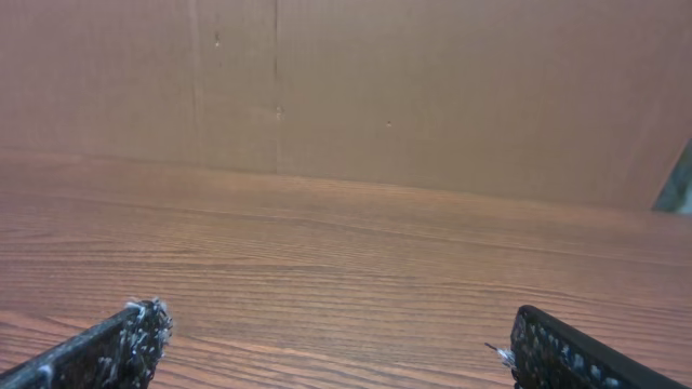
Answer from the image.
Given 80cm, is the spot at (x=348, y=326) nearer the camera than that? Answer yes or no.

Yes

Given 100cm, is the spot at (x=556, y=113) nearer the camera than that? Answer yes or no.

Yes

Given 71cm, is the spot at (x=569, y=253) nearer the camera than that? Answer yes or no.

Yes

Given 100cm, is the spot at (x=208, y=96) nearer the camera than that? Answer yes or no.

Yes

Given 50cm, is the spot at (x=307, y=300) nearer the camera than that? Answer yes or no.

Yes

